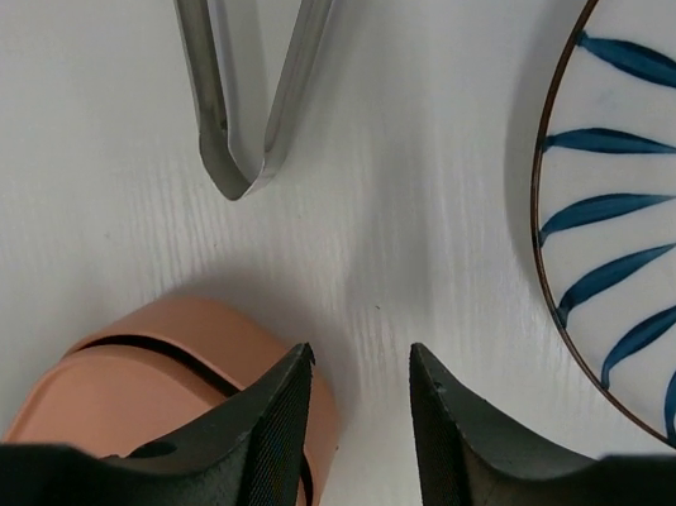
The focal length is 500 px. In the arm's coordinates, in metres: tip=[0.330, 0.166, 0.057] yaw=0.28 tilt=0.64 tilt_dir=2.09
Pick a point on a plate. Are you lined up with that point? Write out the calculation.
Plate: pixel (655, 172)
Spot straight below the gripper: (376, 311)
Gap right in the image: about 0.087 m
Gap up in the image: about 0.053 m
Image right, in the arm's axes = (cos(yaw), sin(yaw)) = (cos(0.28), sin(0.28)) = (0.961, 0.276)
Image up, in the arm's axes = (-sin(yaw), cos(yaw)) = (-0.276, 0.961)
Move = gap right * image right + gap up * image up = 0.087 * (0.961, 0.276) + 0.053 * (-0.276, 0.961) = (0.069, 0.075) m
New position = tip + move = (0.330, 0.166) + (0.069, 0.075) = (0.399, 0.241) m
Length of the move = sqrt(0.069^2 + 0.075^2) = 0.102 m
Lined up (within 0.02 m)? 0.102 >= 0.02, so no
